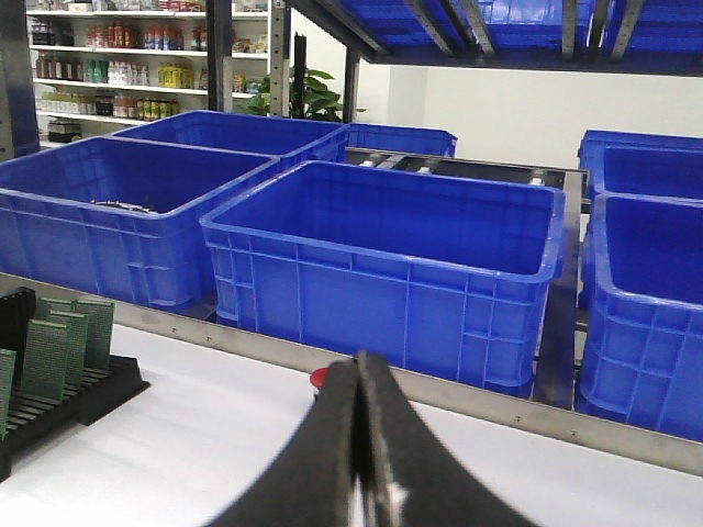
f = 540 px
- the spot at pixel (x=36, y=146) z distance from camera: 40.1in.
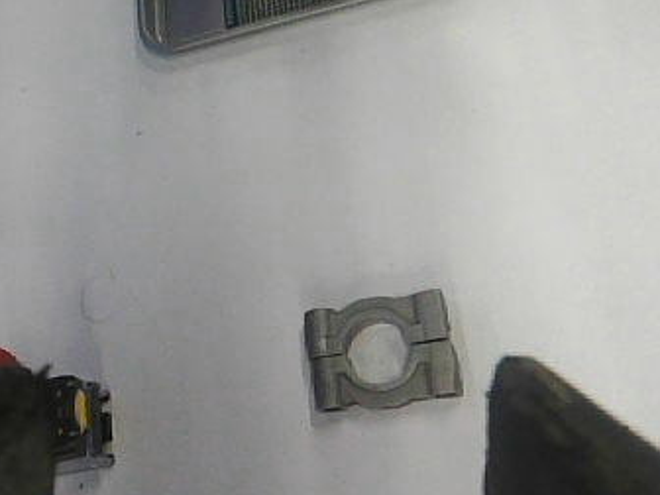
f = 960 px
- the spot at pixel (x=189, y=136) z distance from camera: 16.3in.
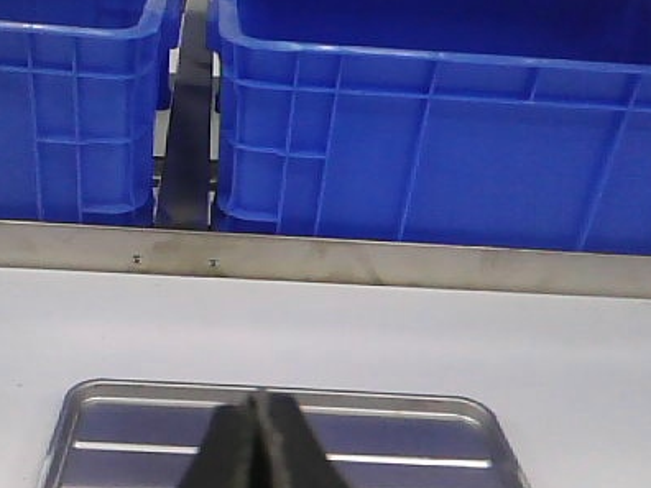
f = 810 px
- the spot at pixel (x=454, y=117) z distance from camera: 22.4in.
